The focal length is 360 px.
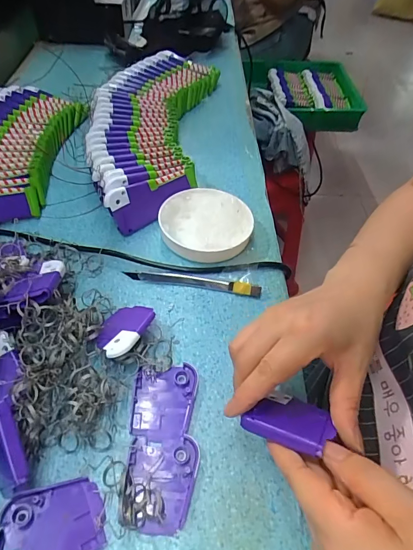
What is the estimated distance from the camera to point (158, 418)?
29.9 cm

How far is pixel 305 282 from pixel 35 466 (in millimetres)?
1624

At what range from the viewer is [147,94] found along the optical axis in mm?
568

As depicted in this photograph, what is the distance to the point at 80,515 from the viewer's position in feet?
0.832

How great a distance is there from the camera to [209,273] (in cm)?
39.3

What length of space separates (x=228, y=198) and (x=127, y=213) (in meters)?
0.121

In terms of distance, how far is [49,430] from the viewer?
0.285 metres

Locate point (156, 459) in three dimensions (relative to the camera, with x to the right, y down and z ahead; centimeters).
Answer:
(-3.8, 14.0, 27.9)

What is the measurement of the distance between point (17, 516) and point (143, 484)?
0.275 ft

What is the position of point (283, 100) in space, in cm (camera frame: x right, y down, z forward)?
(25.4, -57.6, 119.1)

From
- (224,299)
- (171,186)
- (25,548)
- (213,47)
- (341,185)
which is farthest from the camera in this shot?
(341,185)

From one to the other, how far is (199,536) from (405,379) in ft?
0.622

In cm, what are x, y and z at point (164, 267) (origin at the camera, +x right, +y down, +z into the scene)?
(-4.5, -0.8, 39.0)

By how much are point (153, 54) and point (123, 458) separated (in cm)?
64.5

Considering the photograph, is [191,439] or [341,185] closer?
[191,439]

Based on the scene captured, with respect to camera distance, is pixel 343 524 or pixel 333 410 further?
pixel 333 410

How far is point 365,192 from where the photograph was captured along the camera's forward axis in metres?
1.802

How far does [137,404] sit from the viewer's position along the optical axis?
304 millimetres

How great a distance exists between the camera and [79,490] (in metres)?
0.263

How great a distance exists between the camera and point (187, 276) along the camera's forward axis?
382mm

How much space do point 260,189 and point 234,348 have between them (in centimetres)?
27.8

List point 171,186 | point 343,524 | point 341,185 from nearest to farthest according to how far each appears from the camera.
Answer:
point 343,524
point 171,186
point 341,185

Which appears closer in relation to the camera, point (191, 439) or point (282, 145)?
point (191, 439)
